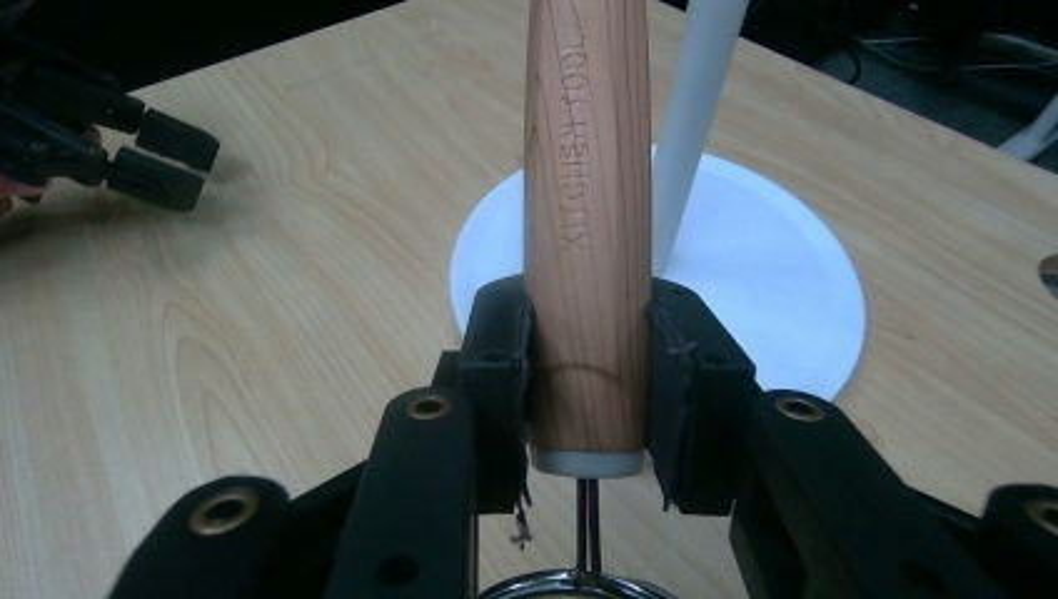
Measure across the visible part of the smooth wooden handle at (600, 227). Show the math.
Actual size ≈ 2.1 cm
Opposite edges: (527, 227), (650, 227)
Size in the image = 650 − 527 = 123 px
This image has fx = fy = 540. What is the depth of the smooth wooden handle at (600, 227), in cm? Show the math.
Depth = focal length × actual size / size in the image = 540 × 2.1 / 123 = 9.2 cm
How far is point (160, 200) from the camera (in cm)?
29.4
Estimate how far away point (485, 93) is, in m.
0.418
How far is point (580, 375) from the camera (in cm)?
9.1
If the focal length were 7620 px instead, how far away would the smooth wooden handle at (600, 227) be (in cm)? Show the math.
Depth = focal length × actual size / size in the image = 7620 × 2.1 / 123 = 130.1 cm
